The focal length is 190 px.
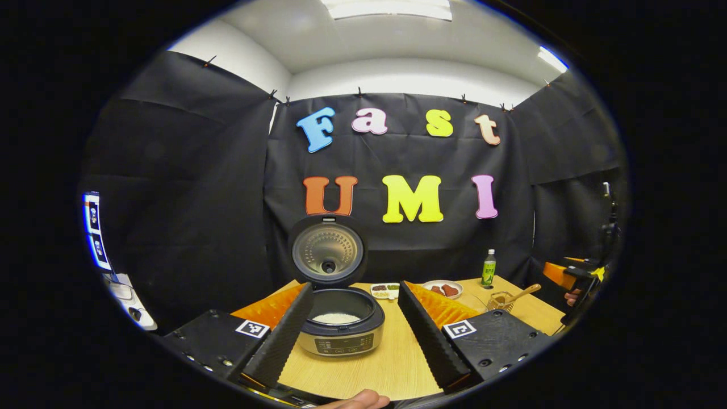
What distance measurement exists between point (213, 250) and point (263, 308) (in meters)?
0.887

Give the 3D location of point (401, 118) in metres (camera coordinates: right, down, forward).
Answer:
(0.245, -0.629, 0.998)

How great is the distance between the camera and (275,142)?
1.006 meters

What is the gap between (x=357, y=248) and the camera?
506mm

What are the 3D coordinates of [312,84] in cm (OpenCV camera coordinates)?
(-47.6, -133.3, 131.9)

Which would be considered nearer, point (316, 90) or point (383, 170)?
point (383, 170)

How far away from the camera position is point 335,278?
49.0 cm

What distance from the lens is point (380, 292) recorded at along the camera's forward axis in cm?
71.5

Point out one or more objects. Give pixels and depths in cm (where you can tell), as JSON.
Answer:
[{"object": "wooden table", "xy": [392, 363]}, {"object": "green bottle", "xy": [488, 268], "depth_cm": 60.4}, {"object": "wire chopstick holder", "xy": [498, 300]}, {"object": "rice cooker", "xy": [341, 324]}]

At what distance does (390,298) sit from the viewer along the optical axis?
64.2 centimetres

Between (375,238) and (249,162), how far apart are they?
86.5 centimetres

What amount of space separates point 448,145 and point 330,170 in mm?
730

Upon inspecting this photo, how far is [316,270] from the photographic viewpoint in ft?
1.597

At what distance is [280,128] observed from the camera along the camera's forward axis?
3.357 ft

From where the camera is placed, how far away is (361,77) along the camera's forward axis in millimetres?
1194

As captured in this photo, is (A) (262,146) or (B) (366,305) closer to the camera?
(B) (366,305)

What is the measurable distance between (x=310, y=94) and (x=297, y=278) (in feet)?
5.026

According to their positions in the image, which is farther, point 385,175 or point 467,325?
point 385,175
